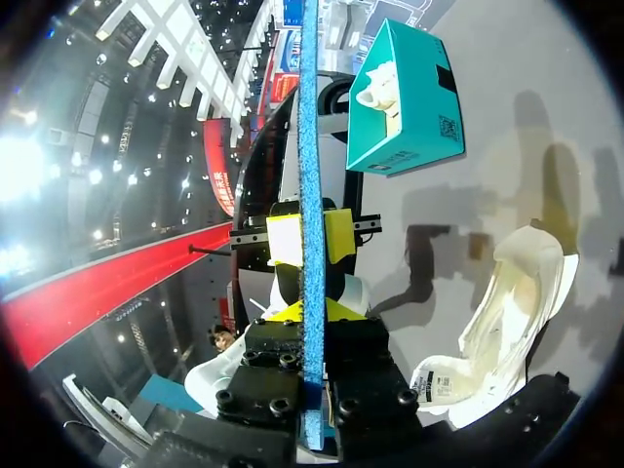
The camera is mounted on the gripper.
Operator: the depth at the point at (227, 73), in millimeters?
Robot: Somewhere near 5383 millimeters.
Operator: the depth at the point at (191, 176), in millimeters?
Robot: Somewhere near 5379 millimeters.
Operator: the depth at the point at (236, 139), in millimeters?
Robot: Somewhere near 5735 millimeters.
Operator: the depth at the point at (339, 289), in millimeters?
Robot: Somewhere near 199 millimeters.
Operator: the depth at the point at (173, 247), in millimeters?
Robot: Somewhere near 4907 millimeters.
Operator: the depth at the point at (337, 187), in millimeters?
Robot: Somewhere near 2641 millimeters.
